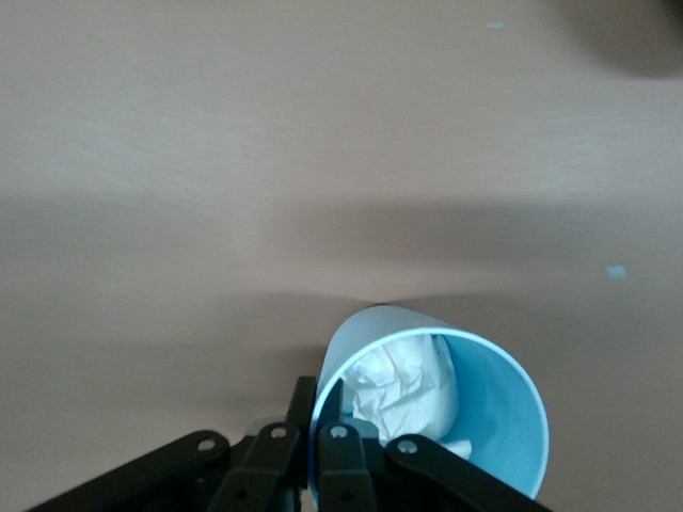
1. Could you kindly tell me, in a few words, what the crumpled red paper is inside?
The crumpled paper is white; it's inside a light blue cup.
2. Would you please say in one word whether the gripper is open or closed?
Closed
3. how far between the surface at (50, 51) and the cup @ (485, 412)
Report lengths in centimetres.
Roughly 24.5 centimetres
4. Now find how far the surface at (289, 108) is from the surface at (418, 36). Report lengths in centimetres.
Roughly 6.7 centimetres
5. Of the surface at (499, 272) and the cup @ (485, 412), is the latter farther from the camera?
No
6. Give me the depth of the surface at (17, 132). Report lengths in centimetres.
Roughly 19.0 centimetres
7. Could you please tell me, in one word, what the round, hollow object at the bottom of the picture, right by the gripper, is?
Cup
